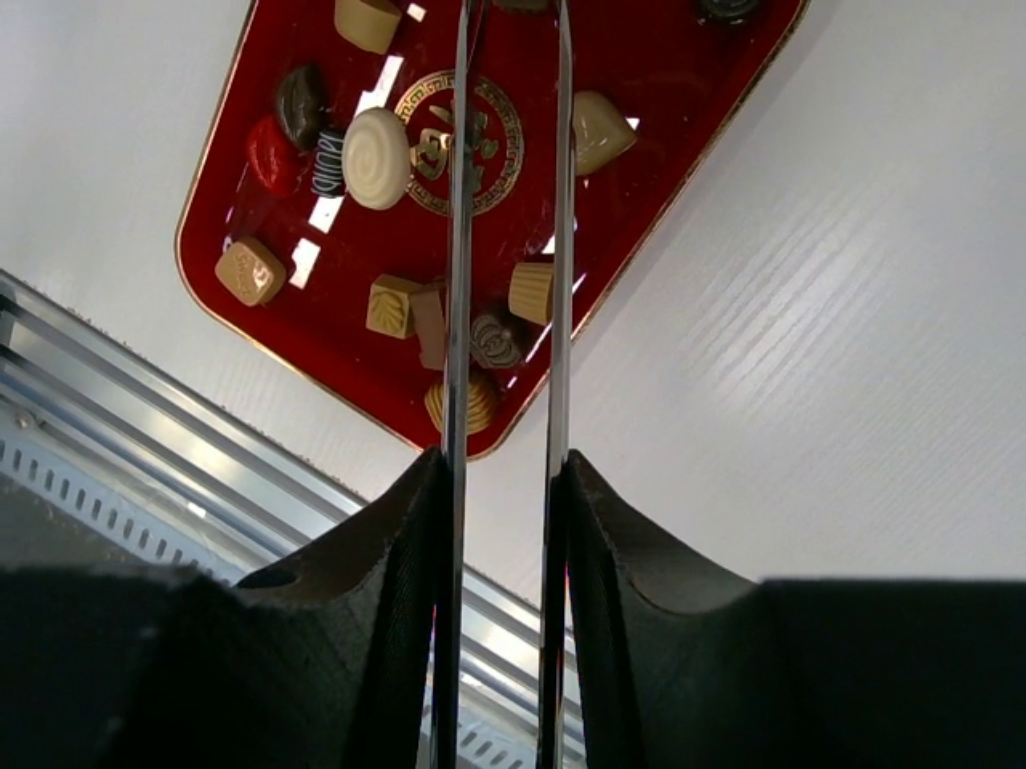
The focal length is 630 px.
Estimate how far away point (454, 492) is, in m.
0.13
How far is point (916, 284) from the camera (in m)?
0.23
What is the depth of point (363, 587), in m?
0.07
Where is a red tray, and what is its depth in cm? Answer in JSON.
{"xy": [678, 72], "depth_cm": 21.9}
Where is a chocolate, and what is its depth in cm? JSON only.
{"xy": [300, 100], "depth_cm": 24.2}
